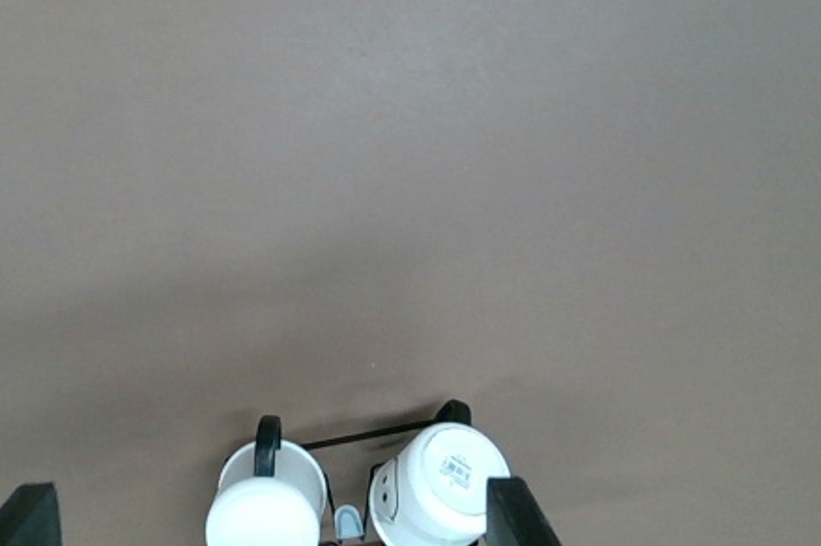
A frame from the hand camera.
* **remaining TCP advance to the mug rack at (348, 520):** 39cm.
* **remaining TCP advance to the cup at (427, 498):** 36cm.
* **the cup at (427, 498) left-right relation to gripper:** Right.
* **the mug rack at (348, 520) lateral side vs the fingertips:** Right.
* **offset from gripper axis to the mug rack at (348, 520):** Right: 4cm / down: 22cm.
